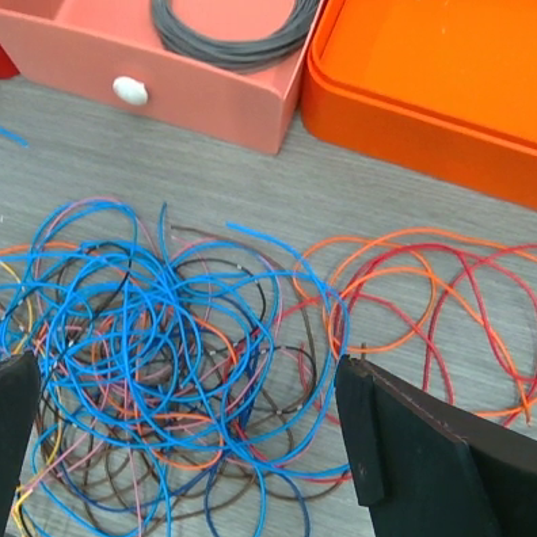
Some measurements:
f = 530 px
Which direction of camera yaw, right or left, would take the pink box @ (76, 38) farther from the middle of the image?
right
Stitching this image onto the left end of a panorama, would the orange tray @ (491, 90) sit nearer the stitch line than the far edge?
yes
